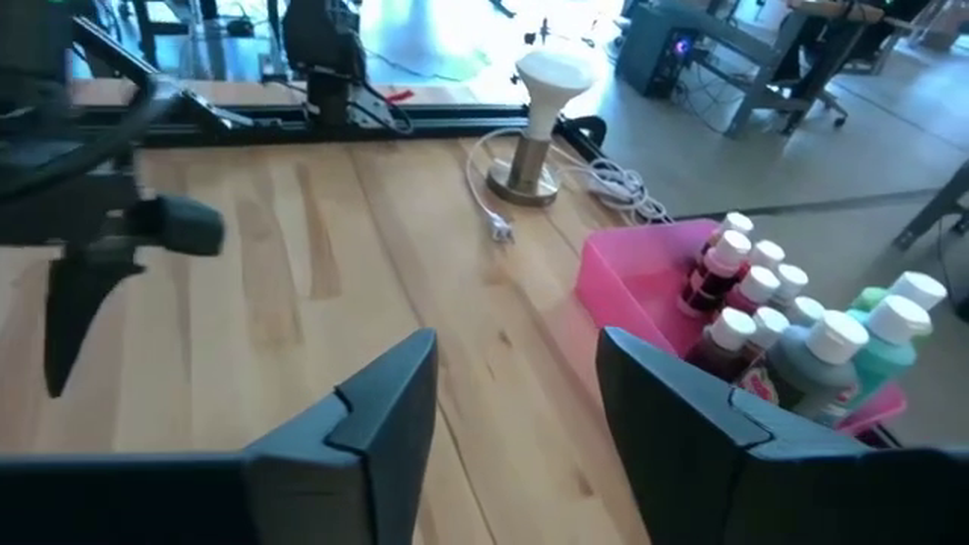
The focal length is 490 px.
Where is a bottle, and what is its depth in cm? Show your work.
Location: (712, 280)
Opposite edges: (689, 313), (741, 235)
Size in the image = sqrt((741 - 689)^2 + (313 - 235)^2) = 94 px
Physical size: about 9.8 cm
Distance from the camera = focal length * physical size / size in the image = 490 * 9.8 / 94 = 51.1 cm
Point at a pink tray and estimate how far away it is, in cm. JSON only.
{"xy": [638, 258], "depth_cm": 54.3}
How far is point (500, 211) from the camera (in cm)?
61.2
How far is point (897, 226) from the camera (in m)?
2.68
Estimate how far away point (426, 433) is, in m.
0.09
